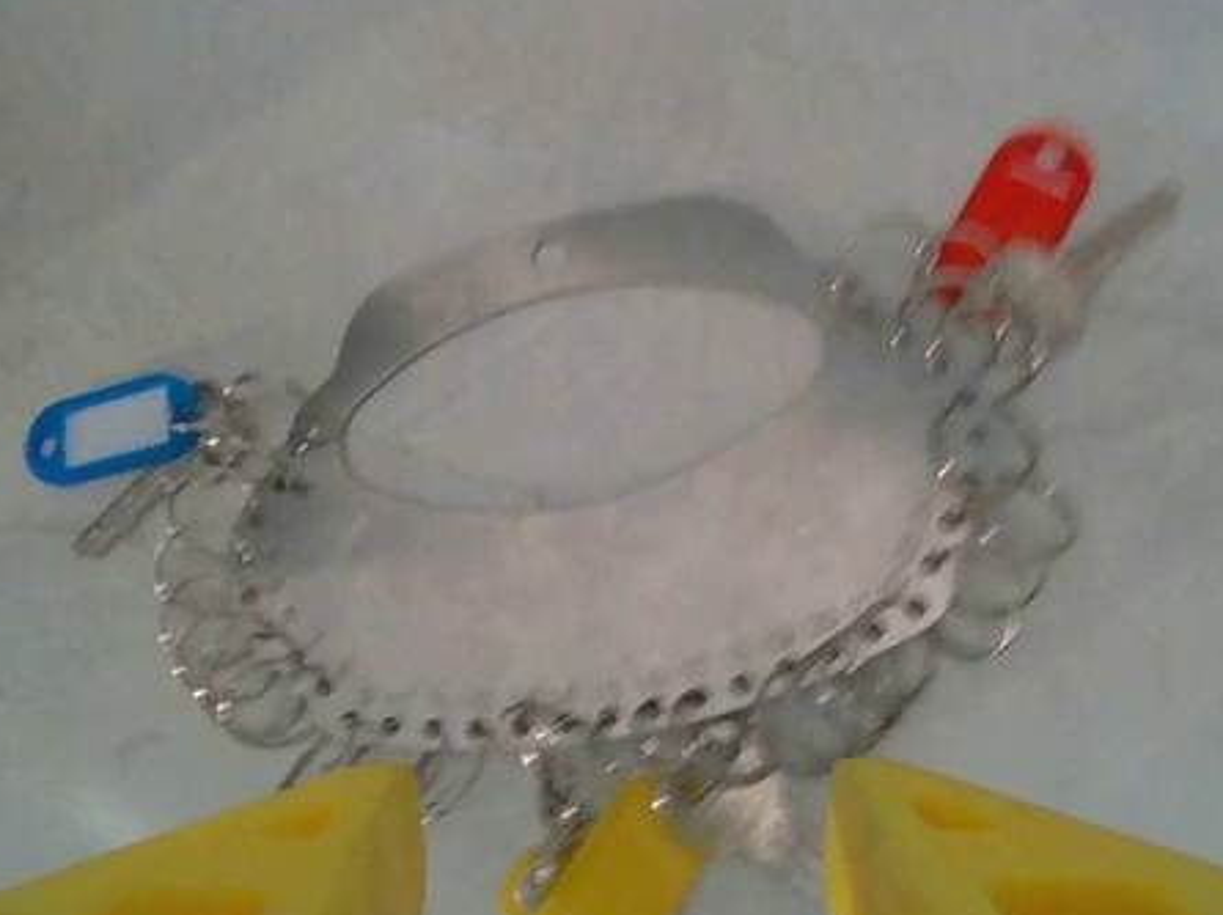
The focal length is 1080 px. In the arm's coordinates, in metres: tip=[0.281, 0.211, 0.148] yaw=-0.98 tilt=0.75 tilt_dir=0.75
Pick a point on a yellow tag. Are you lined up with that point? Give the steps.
Yellow tag: pixel (611, 886)
Where the gripper would land if lowered straight down: (719, 760)
Offset right in the picture ≈ -0.022 m
Offset up in the picture ≈ -0.024 m
Picture right, in the arm's axes = (cos(yaw), sin(yaw)) = (cos(-0.98), sin(-0.98)) = (0.557, -0.830)
Picture up, in the arm's axes = (-sin(yaw), cos(yaw)) = (0.830, 0.557)
Move = offset right * picture right + offset up * picture up = -0.022 * (0.557, -0.830) + (-0.024) * (0.830, 0.557) = (-0.032, 0.005) m
Target = tip + move = (0.281, 0.211) + (-0.032, 0.005) = (0.249, 0.216) m
Length of the move = sqrt((-0.032)^2 + 0.005^2) = 0.032 m
Lined up (within 0.02 m)? 0.032 >= 0.02, so no
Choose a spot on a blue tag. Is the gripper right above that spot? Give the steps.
Blue tag: pixel (111, 427)
Where the gripper would land if lowered straight down: (719, 760)
Offset right in the picture ≈ -0.147 m
Offset up in the picture ≈ 0.079 m
Picture right, in the arm's axes = (cos(yaw), sin(yaw)) = (cos(-0.98), sin(-0.98)) = (0.557, -0.830)
Picture up, in the arm's axes = (-sin(yaw), cos(yaw)) = (0.830, 0.557)
Move = offset right * picture right + offset up * picture up = -0.147 * (0.557, -0.830) + 0.079 * (0.830, 0.557) = (-0.016, 0.166) m
Target = tip + move = (0.281, 0.211) + (-0.016, 0.166) = (0.265, 0.377) m
Length of the move = sqrt((-0.016)^2 + 0.166^2) = 0.167 m
Lined up (within 0.02 m)? 0.167 >= 0.02, so no
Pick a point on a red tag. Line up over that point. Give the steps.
Red tag: pixel (1015, 196)
Where the gripper would land if lowered straight down: (719, 760)
Offset right in the picture ≈ 0.071 m
Offset up in the picture ≈ 0.119 m
Picture right, in the arm's axes = (cos(yaw), sin(yaw)) = (cos(-0.98), sin(-0.98)) = (0.557, -0.830)
Picture up, in the arm's axes = (-sin(yaw), cos(yaw)) = (0.830, 0.557)
Move = offset right * picture right + offset up * picture up = 0.071 * (0.557, -0.830) + 0.119 * (0.830, 0.557) = (0.138, 0.007) m
Target = tip + move = (0.281, 0.211) + (0.138, 0.007) = (0.419, 0.218) m
Length of the move = sqrt(0.138^2 + 0.007^2) = 0.138 m
Lined up already (within 0.02 m)? 0.138 >= 0.02, so no
